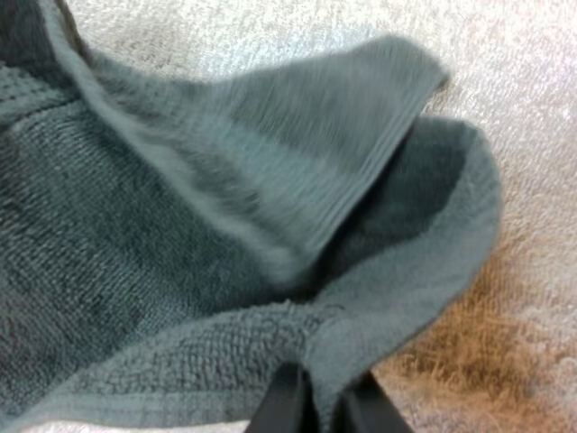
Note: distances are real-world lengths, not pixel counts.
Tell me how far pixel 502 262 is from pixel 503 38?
0.364 feet

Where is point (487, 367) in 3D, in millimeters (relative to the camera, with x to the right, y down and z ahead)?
(92, 68, 265)

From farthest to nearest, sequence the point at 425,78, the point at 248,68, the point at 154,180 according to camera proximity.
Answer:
the point at 248,68 > the point at 425,78 > the point at 154,180

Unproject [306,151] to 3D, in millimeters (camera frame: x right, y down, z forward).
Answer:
(4, -27, 199)

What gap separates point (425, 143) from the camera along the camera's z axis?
0.191 meters

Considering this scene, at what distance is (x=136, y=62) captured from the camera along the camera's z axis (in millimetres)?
315

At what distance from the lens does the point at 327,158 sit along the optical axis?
196 millimetres

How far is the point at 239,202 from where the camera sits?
7.48 inches

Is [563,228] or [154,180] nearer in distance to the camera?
[154,180]

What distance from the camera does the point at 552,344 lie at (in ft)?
0.854

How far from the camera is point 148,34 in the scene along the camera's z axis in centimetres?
31.5

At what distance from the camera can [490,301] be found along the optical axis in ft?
0.875

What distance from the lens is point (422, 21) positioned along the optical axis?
11.18 inches

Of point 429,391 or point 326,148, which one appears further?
point 429,391

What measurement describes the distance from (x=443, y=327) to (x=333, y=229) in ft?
0.369

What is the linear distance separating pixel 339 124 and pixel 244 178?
0.039m

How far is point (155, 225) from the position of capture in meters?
0.183

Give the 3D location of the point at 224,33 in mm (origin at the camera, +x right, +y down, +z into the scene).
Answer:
(-39, -106, 305)

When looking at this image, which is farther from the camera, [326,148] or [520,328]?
[520,328]

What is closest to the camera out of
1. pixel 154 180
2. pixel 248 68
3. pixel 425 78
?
pixel 154 180

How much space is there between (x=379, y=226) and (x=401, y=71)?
0.195 feet

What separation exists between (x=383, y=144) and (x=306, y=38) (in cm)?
12.9

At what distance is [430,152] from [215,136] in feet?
0.256
